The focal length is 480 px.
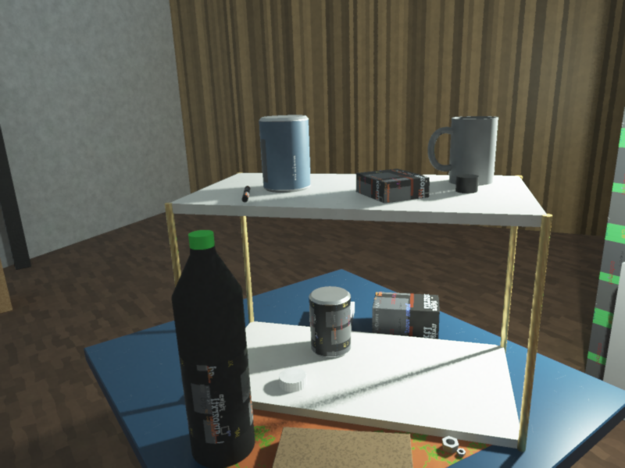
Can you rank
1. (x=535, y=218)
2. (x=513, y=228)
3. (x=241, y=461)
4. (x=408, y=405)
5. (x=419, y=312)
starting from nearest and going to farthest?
(x=535, y=218) → (x=241, y=461) → (x=408, y=405) → (x=513, y=228) → (x=419, y=312)

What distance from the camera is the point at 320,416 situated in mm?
721

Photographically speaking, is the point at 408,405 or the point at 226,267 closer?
the point at 226,267

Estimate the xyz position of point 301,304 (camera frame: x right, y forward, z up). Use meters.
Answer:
(-0.026, 1.107, -0.163)

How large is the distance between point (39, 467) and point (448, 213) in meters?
1.679

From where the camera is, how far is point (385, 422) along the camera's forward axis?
0.693 metres

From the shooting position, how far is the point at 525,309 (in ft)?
8.450

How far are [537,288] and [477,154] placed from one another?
22.8 cm

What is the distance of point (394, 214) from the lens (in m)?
0.601

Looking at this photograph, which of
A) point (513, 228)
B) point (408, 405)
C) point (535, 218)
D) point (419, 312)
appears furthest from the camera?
point (419, 312)

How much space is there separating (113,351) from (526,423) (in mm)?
733

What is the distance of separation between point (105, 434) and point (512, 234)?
5.266 ft

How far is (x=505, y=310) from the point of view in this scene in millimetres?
850

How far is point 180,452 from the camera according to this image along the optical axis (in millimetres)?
666

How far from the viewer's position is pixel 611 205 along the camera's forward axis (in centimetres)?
177.6

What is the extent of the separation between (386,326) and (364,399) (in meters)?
0.228

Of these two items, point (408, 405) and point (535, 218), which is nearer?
point (535, 218)

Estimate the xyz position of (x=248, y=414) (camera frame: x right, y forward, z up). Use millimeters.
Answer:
(-85, 645, -242)

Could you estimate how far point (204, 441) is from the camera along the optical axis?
0.625m

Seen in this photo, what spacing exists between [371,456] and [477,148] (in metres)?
0.453

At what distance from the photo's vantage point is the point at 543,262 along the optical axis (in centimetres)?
56.5

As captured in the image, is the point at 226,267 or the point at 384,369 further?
the point at 384,369

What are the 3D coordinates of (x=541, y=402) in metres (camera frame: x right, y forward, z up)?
(0.352, 0.740, -0.260)
